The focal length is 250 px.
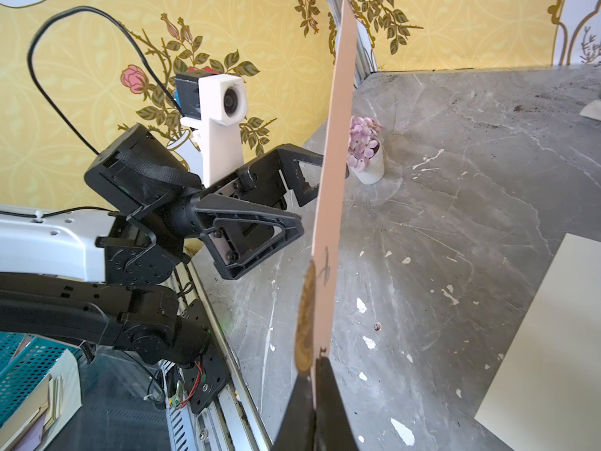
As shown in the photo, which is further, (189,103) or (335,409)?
(189,103)

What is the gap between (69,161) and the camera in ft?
1.675

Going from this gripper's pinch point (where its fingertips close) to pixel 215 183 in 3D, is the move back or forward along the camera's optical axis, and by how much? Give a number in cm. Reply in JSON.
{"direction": "forward", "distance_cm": 14.3}

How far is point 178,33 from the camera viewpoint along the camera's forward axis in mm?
532

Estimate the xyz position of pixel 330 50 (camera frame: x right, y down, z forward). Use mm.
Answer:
(88, -468, 728)

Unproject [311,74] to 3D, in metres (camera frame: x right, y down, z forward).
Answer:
(0.035, -0.401, 0.722)

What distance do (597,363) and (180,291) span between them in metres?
0.657

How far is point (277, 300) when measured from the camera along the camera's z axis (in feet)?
1.430

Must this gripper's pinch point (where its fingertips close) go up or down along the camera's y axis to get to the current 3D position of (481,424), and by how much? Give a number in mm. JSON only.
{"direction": "down", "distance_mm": 124}

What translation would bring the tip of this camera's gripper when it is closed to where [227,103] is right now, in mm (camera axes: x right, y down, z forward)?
(-63, -144, 114)

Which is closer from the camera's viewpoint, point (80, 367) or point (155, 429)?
point (155, 429)

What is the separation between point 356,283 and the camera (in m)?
0.379

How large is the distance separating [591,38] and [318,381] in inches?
25.70

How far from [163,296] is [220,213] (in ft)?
0.834

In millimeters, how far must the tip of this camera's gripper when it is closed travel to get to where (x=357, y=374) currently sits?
253

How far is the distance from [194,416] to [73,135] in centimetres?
52.1

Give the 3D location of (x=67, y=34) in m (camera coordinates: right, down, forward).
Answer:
(-0.398, -0.305, 0.452)

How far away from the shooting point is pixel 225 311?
0.481 meters

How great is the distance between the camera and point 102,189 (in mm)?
232

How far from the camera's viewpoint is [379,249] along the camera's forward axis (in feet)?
1.290

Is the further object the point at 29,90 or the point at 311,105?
the point at 311,105

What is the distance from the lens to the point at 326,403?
0.232ft

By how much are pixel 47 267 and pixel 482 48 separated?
78.4cm

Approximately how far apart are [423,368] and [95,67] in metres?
0.697

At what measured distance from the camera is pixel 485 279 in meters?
0.297

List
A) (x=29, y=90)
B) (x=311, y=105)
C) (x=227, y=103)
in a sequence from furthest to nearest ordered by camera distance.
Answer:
(x=311, y=105) → (x=29, y=90) → (x=227, y=103)

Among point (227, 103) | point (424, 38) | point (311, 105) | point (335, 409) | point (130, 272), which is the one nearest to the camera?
point (335, 409)
